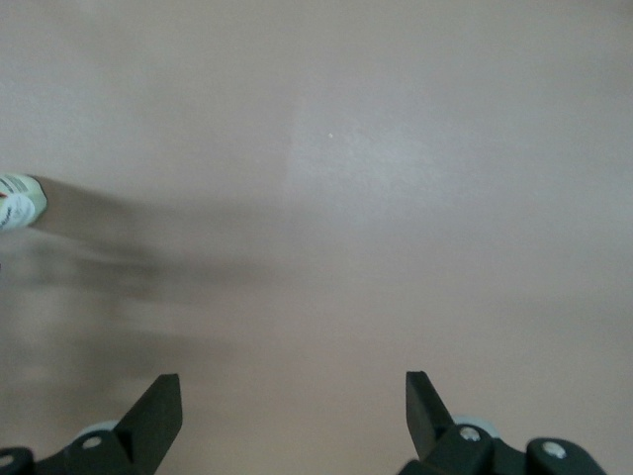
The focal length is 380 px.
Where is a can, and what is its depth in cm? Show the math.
Pixel: (19, 198)
Edges: (23, 174), (23, 227)
Size in pixels = 227 - 174 = 53 px
Physical size ≈ 6.9 cm
Depth = focal length · physical size / size in pixels = 380 · 6.9 / 53 = 49.5 cm
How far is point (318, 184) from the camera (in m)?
0.54
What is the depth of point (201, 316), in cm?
56.4
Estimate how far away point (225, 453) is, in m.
0.60
